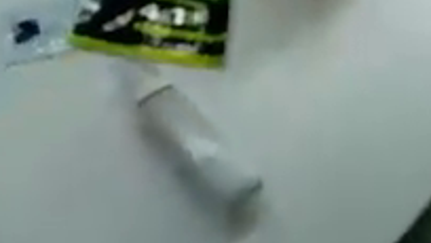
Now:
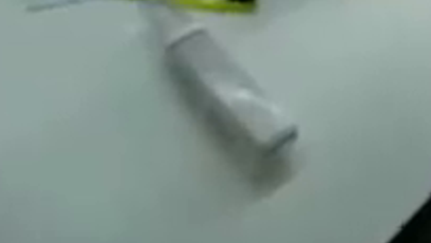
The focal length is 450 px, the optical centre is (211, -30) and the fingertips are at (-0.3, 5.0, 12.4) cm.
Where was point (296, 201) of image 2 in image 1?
out of view
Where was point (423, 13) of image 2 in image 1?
[389, 62]
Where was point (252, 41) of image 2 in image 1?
[221, 94]
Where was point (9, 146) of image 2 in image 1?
out of view
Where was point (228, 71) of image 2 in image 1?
[197, 125]
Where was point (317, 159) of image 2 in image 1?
[283, 209]
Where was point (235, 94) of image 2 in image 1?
[203, 147]
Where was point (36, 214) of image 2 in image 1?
out of view
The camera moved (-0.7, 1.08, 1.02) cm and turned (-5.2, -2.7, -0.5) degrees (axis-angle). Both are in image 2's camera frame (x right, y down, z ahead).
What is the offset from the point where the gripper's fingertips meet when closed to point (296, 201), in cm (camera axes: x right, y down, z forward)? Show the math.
Match in image 1: out of view, so can't triangulate
Depth by eye ≈ 20.7 cm
Right of the camera ≈ 4.4 cm
Down from the camera ≈ 11.9 cm
Offset = (right, down, depth) − fingertips = (4.4, 11.9, 20.7) − (-0.3, 5.0, 12.4) = (4.7, 6.9, 8.3) cm
Is that point where the fingertips would close? no
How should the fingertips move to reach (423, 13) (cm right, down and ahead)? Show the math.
Match in image 1: (389, 62)
Lens distortion: too large to triangulate
Depth by eye ≈ 31.7 cm
Right of the camera ≈ 16.3 cm
Down from the camera ≈ 3.3 cm
Offset = (right, down, depth) − fingertips = (16.3, 3.3, 31.7) − (-0.3, 5.0, 12.4) = (16.6, -1.7, 19.3) cm
Is that point where the fingertips would close? no
